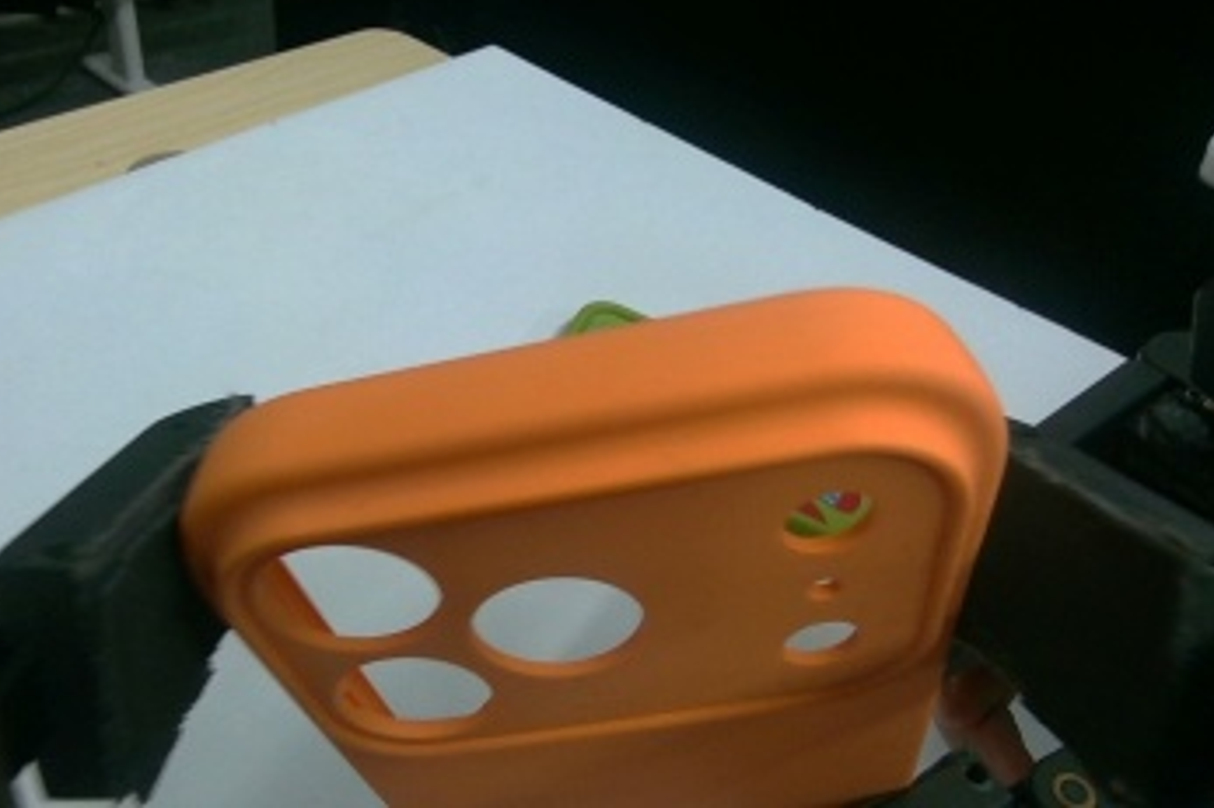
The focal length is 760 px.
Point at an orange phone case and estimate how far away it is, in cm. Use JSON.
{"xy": [725, 463], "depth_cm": 6.2}
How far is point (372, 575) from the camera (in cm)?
23.9
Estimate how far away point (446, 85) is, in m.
0.48
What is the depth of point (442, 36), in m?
1.51
